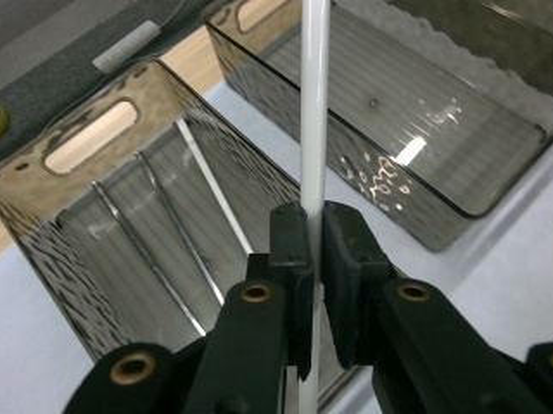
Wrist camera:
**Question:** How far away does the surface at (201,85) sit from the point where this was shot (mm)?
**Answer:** Approx. 400 millimeters.

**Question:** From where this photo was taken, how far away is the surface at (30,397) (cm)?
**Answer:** Approx. 27.3 centimeters.

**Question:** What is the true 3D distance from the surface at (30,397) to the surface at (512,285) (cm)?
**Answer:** Approx. 35.9 centimeters.

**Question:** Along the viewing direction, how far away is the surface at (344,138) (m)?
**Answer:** Approx. 0.259 meters.

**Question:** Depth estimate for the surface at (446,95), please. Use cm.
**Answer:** Approx. 33.2 centimeters.

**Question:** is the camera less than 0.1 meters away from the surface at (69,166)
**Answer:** Nope.

